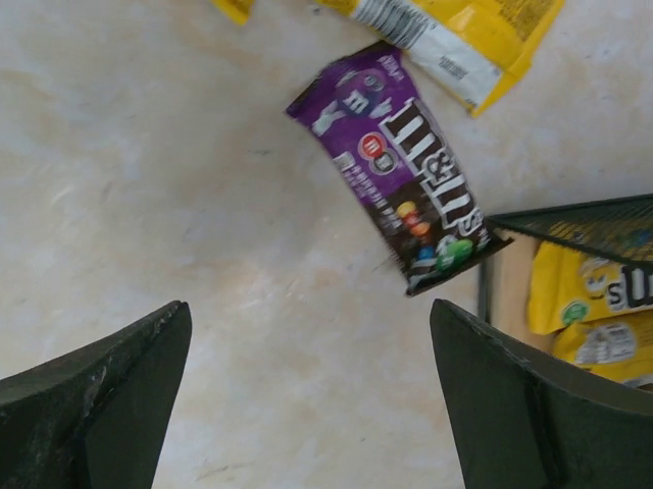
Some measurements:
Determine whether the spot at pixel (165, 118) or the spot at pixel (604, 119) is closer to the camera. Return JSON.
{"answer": "spot at pixel (165, 118)"}
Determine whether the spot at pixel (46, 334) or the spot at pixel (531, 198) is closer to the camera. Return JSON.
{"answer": "spot at pixel (46, 334)"}
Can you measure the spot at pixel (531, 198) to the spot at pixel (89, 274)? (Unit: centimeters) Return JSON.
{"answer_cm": 23.6}
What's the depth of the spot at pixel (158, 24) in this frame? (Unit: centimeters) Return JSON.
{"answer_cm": 18.1}
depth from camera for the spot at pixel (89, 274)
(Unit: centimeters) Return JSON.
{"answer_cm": 19.6}
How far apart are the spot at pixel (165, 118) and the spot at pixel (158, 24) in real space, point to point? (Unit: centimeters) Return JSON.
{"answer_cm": 3.8}
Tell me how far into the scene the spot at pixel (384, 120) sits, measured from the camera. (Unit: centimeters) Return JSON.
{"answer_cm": 19.7}
